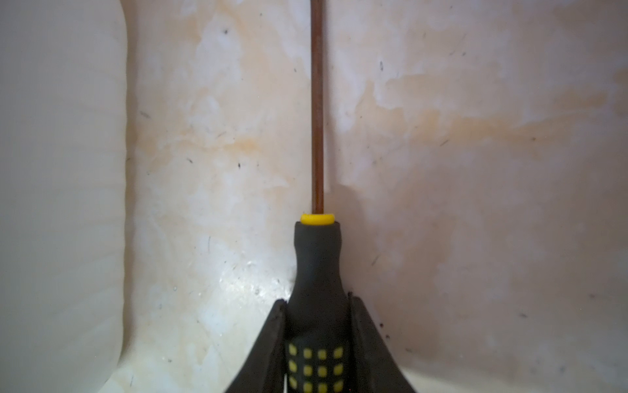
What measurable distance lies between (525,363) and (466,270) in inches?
1.47

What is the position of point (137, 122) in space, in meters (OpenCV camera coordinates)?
(-0.089, -0.034, 0.112)

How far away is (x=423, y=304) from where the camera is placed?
0.288ft

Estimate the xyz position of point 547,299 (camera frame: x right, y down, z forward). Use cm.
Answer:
(8.5, 3.5, 7.9)

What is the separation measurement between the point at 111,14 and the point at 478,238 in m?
0.178

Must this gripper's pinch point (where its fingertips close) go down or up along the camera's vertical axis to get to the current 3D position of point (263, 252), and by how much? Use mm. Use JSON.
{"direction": "up", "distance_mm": 26}

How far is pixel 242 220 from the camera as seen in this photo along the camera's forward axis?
0.102 m

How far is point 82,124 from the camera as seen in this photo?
91 millimetres

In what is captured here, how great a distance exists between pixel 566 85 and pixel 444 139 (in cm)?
4.1

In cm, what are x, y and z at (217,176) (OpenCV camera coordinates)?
(-4.5, -0.8, 10.4)

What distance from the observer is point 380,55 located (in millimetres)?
86

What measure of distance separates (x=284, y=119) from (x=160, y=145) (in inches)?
2.59

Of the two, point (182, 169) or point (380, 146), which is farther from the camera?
point (182, 169)

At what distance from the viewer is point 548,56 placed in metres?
0.076

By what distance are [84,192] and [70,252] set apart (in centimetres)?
2.4

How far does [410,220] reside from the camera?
8.7cm

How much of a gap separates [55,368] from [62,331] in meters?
0.015

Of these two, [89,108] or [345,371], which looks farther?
[89,108]

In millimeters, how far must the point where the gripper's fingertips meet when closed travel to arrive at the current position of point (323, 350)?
26

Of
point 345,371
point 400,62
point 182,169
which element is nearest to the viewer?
point 345,371

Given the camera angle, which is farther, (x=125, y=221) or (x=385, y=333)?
(x=125, y=221)

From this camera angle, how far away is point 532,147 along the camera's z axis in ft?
0.256

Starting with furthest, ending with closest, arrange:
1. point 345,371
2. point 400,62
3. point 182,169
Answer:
point 182,169
point 400,62
point 345,371

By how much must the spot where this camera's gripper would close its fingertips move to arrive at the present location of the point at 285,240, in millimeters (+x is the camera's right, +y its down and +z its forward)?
(-13, -32, 3)

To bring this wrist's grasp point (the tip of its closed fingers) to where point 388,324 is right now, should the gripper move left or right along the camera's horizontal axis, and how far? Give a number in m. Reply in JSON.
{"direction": "right", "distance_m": 0.031}

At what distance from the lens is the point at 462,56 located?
0.081m

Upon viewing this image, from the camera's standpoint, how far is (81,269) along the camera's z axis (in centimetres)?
9.4
